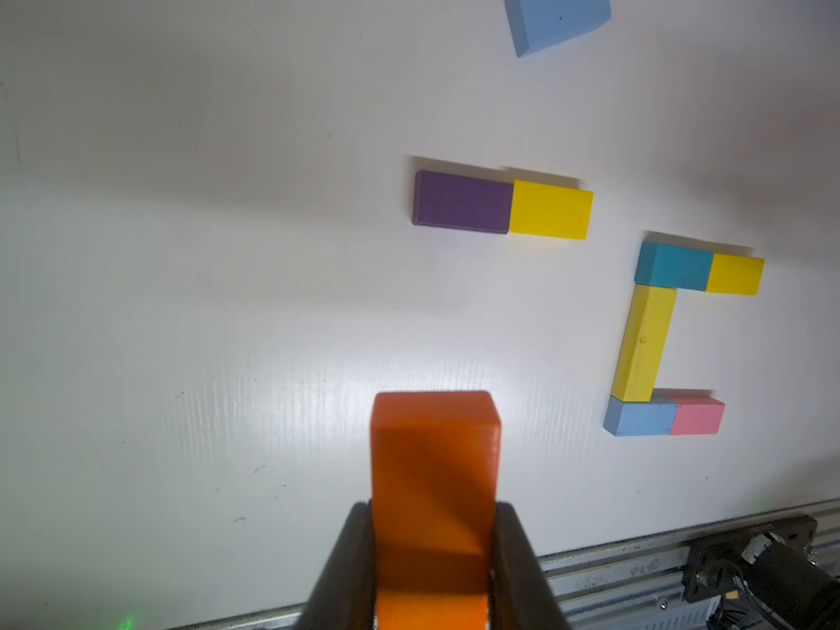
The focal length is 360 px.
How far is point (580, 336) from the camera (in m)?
0.277
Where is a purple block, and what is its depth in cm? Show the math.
Position in the image: (453, 201)
Endpoints: (414, 196), (511, 206)
Span in the image = sqrt((511 - 414)^2 + (206 - 196)^2) = 98 px
True span ≈ 6.0 cm
Distance = focal length * true span / span in the image = 360 * 6.0 / 98 = 22.0 cm
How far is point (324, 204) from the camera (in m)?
0.206
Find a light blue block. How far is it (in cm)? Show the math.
Position in the image: (546, 23)
Endpoints: (510, 28), (597, 28)
Span in the image = 597 - 510 = 87 px
True span ≈ 5.3 cm
Distance = focal length * true span / span in the image = 360 * 5.3 / 87 = 21.9 cm
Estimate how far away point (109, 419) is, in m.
0.199
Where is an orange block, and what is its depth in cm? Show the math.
Position in the image: (435, 433)
Endpoints: (373, 516), (494, 516)
Span in the image = 494 - 373 = 121 px
True span ≈ 2.7 cm
Distance = focal length * true span / span in the image = 360 * 2.7 / 121 = 8.0 cm
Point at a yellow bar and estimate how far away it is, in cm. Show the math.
Position in the image: (653, 303)
Endpoints: (630, 401), (656, 287)
Span in the image = sqrt((656 - 630)^2 + (401 - 287)^2) = 117 px
True span ≈ 8.7 cm
Distance = focal length * true span / span in the image = 360 * 8.7 / 117 = 26.8 cm
